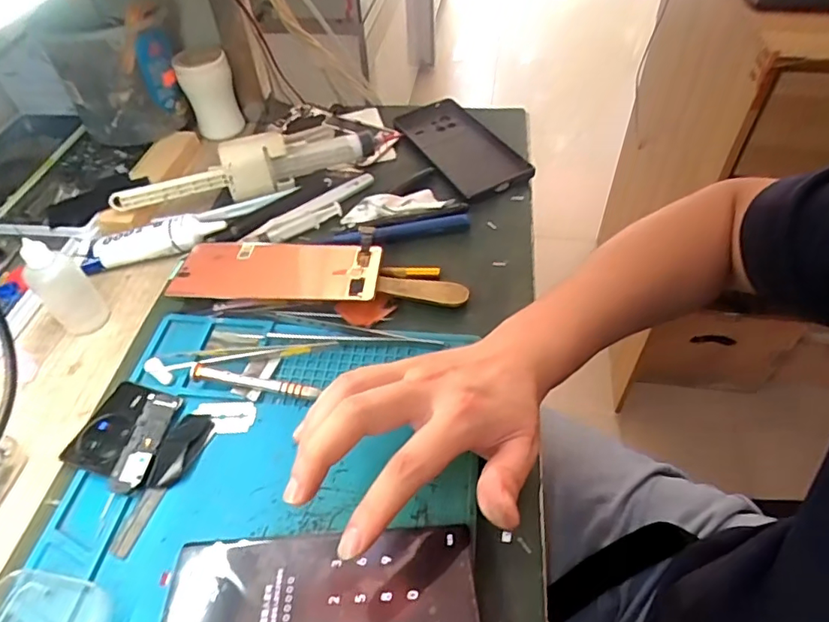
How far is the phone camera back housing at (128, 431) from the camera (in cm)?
35.0
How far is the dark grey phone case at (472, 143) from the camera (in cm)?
55.4
